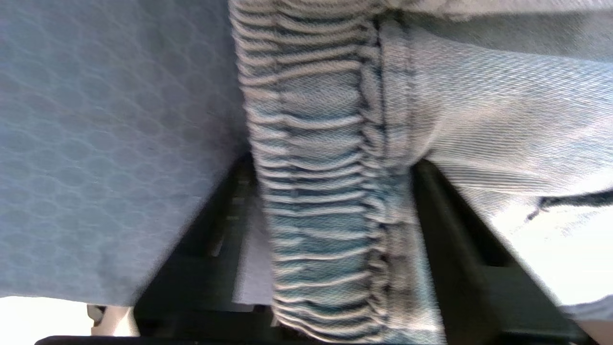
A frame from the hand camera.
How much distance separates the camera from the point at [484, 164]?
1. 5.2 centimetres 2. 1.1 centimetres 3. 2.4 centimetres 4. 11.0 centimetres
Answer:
4
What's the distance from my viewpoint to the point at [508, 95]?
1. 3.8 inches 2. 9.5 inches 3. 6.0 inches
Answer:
1
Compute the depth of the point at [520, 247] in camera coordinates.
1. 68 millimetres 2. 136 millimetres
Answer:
2
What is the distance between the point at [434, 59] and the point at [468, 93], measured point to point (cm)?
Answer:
1.5 centimetres.
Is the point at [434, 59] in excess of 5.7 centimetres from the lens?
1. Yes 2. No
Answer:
1
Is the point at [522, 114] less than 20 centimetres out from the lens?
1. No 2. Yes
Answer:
2
